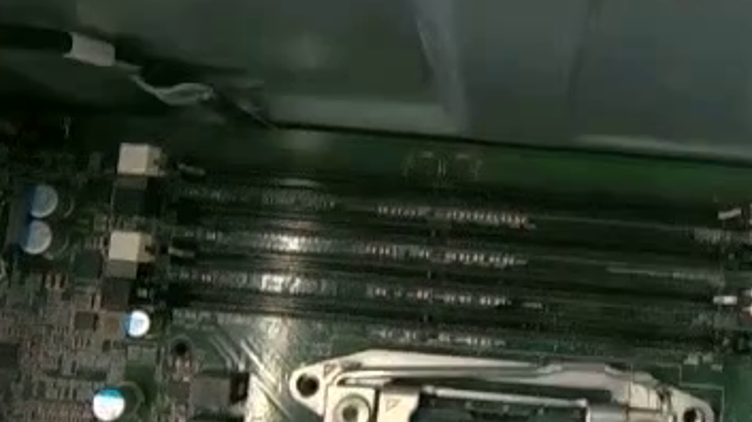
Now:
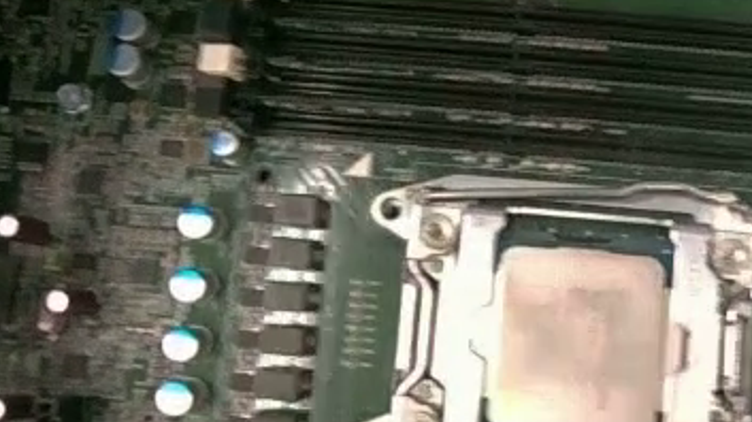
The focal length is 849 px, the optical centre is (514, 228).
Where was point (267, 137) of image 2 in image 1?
[183, 309]
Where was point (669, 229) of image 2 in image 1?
[584, 409]
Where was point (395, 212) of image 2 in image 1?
[311, 387]
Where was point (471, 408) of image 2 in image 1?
out of view
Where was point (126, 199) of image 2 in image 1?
[42, 372]
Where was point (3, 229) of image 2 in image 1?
out of view
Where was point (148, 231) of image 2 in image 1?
[63, 405]
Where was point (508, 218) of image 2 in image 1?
[423, 398]
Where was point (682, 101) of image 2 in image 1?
[600, 276]
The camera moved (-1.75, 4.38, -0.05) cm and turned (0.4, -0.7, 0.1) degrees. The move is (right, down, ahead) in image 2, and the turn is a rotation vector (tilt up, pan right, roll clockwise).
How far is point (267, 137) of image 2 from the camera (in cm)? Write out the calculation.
In image 1: (183, 309)
Lens distortion: small
Corrected for the turn = (183, 309) rotated by (-0.4, 0.7, -0.1) degrees = (195, 315)
Disparity in y = 315 - 137 = 178 px
Pixels from centre = 315 - 228 = 87 px
Depth = (focal length × move down - pixels from centre × move ahead) / disparity = (849 × 4.38 - 87 × (-0.05)) / 178 = (3718.62 - (-4.35)) / 178 = 3722.97 / 178 = 20.9 cm
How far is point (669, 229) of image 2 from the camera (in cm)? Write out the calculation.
In image 1: (584, 409)
Lens distortion: small
Corrected for the turn = (584, 409) rotated by (-0.4, 0.7, -0.1) degrees = (595, 415)
Disparity in y = 415 - 229 = 186 px
Pixels from centre = 415 - 228 = 187 px
Depth = (focal length × move down - pixels from centre × move ahead) / disparity = (849 × 4.38 - 187 × (-0.05)) / 186 = (3718.62 - (-9.35)) / 186 = 3727.97 / 186 = 20.0 cm
